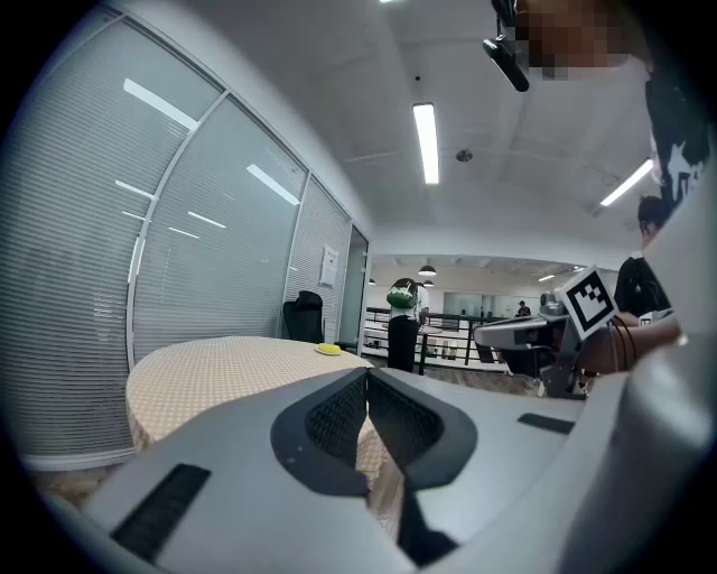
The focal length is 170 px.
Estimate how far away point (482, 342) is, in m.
0.191
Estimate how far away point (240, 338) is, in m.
0.923
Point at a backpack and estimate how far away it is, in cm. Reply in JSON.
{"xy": [401, 296], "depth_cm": 191.6}
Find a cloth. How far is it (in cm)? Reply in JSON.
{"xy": [401, 327], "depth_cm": 191.2}
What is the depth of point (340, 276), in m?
2.389
